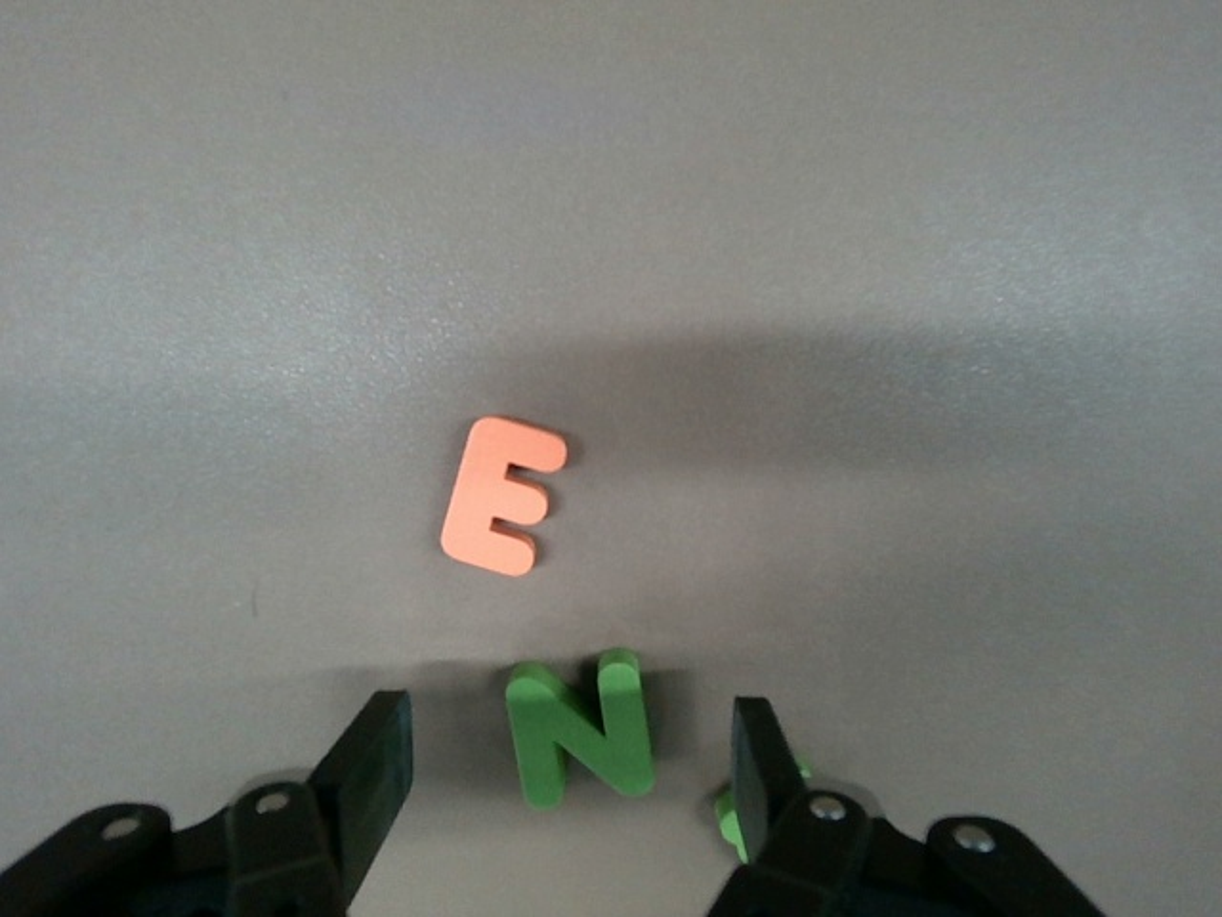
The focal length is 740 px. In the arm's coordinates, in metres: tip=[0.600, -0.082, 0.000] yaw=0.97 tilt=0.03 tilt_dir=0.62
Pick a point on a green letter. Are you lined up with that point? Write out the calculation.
Green letter: pixel (548, 725)
Where the gripper would land: (570, 746)
Gap right in the image ≈ -0.005 m
Gap up in the image ≈ 0.005 m
Image right, in the arm's axes = (cos(yaw), sin(yaw)) = (cos(0.97), sin(0.97)) = (0.565, 0.825)
Image up, in the arm's axes = (-sin(yaw), cos(yaw)) = (-0.825, 0.565)
Move = gap right * image right + gap up * image up = -0.005 * (0.565, 0.825) + 0.005 * (-0.825, 0.565) = (-0.007, -0.001) m
Target = tip + move = (0.600, -0.082) + (-0.007, -0.001) = (0.593, -0.083) m
Distance to move = sqrt((-0.007)^2 + (-0.001)^2) = 0.007 m
Lined up (within 0.02 m)? 0.007 < 0.02, so yes
